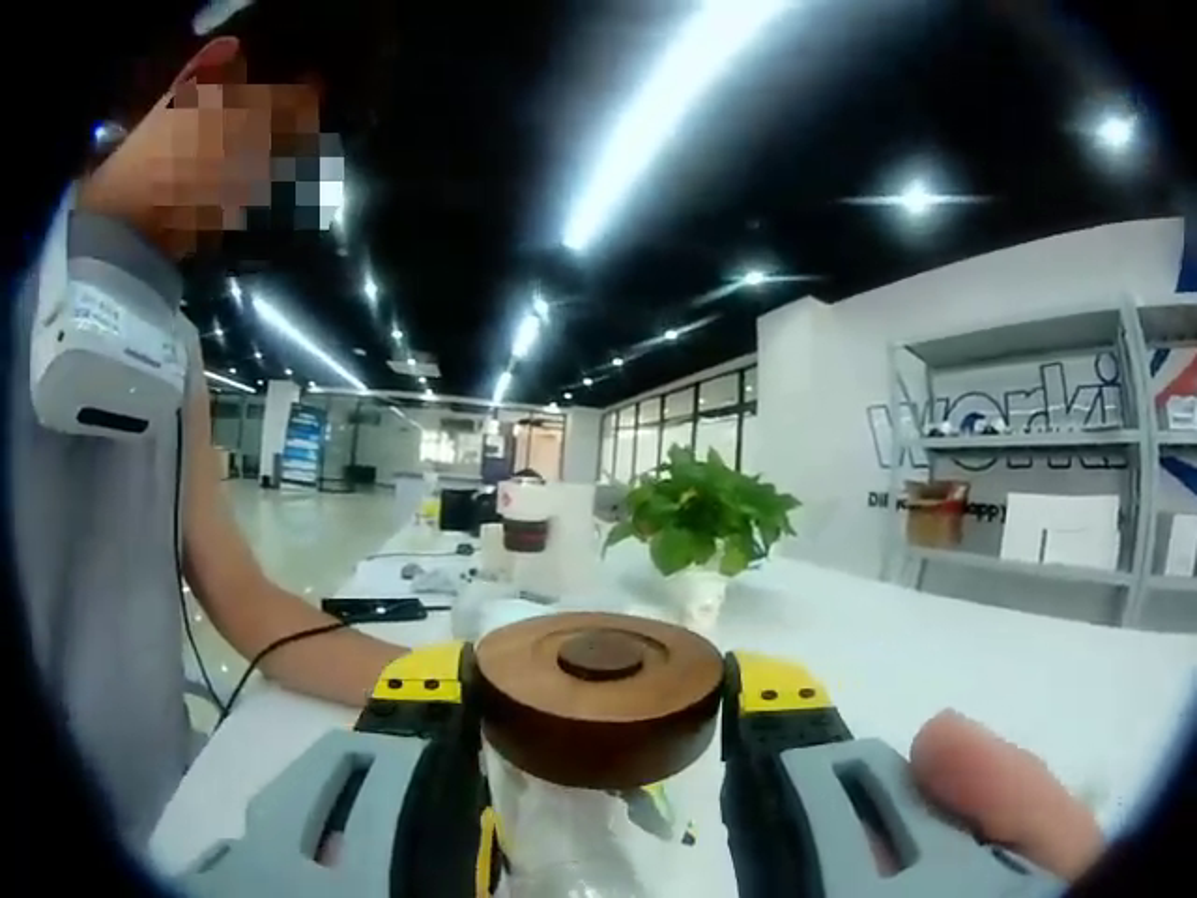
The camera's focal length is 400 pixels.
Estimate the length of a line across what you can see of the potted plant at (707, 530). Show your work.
Real size ≈ 26.6 cm
Edges: (647, 475), (747, 567)
Apparent size = √((747 - 647)² + (567 - 475)²) = 136 px
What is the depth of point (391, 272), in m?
3.05
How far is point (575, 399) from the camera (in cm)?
611.9
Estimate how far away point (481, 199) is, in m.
2.22
